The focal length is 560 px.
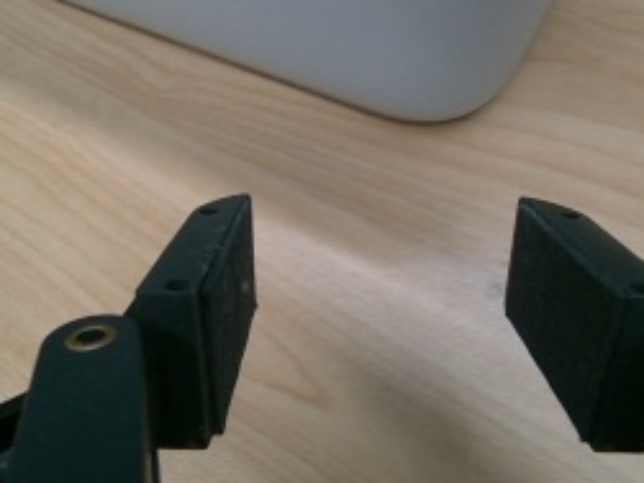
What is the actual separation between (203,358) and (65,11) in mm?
197

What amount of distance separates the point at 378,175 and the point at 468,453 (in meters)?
0.080

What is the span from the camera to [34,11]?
0.718ft

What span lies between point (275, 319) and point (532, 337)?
7.3cm

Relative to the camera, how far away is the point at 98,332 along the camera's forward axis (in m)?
0.070

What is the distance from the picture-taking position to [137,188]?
17.4cm

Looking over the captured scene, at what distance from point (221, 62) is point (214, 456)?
0.422 feet

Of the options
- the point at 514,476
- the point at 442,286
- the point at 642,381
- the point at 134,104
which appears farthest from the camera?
the point at 134,104

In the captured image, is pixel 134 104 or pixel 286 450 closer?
pixel 286 450

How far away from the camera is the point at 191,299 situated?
7.1 centimetres

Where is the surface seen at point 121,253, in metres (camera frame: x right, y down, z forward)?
(-0.058, 0.003, 0.164)

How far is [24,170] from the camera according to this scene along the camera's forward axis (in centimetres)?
18.2

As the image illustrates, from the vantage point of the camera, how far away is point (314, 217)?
0.162m

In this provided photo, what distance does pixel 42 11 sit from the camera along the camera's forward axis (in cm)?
21.8

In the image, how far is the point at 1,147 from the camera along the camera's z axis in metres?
0.188

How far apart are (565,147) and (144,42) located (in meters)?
0.151

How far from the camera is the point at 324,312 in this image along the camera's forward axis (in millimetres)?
149

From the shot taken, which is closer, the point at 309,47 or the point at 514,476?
the point at 514,476

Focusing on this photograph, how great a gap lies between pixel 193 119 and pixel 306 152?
4.1 cm

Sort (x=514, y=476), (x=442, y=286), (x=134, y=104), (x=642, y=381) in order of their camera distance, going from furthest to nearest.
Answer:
(x=134, y=104), (x=442, y=286), (x=514, y=476), (x=642, y=381)

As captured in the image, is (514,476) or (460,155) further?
(460,155)

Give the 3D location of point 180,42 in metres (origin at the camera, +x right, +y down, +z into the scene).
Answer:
(-0.050, -0.070, 0.195)

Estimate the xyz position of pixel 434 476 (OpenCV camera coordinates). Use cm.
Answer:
(2.6, 5.3, 12.8)
